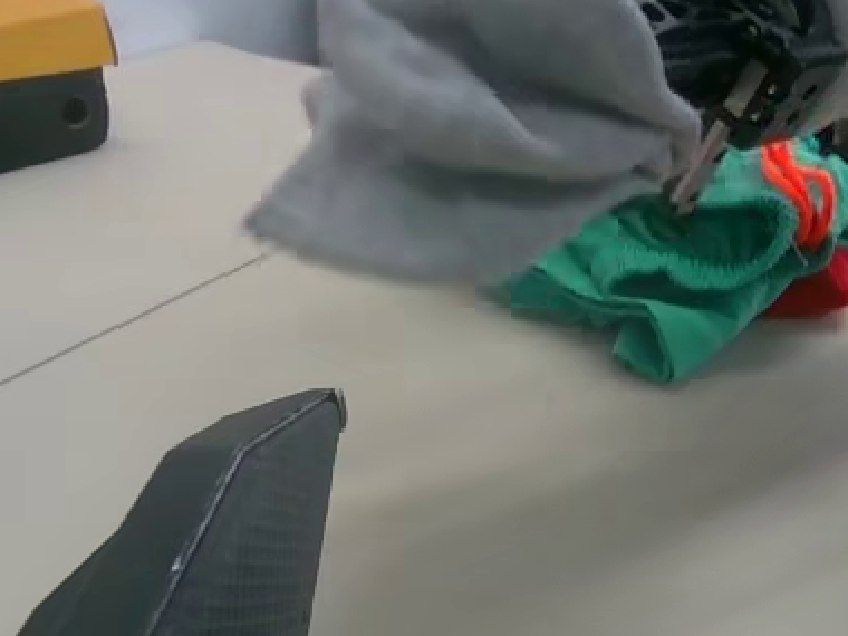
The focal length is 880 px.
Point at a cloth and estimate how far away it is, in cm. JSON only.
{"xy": [494, 108], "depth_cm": 18.8}
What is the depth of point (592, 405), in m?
0.351
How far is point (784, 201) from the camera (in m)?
0.381
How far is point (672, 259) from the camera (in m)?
0.396
